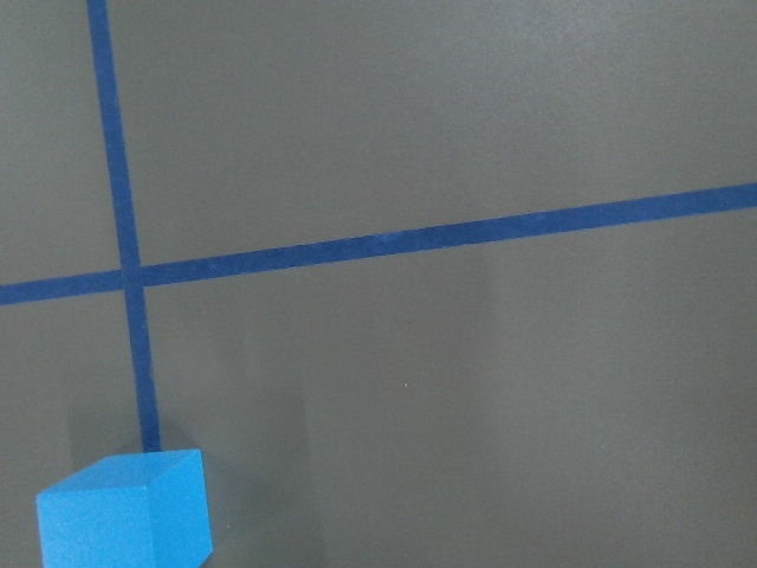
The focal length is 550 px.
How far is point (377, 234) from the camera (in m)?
0.25
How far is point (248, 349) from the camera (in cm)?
25.9
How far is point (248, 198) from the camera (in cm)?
25.8
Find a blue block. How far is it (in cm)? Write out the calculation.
Pixel: (133, 509)
Endpoints: (38, 520), (206, 507)
Size in the image = √((206 − 38)² + (520 − 507)²) = 169 px
True size ≈ 6.9 cm
Distance = focal length × true size ÷ size in the image = 550 × 6.9 ÷ 169 = 22.5 cm
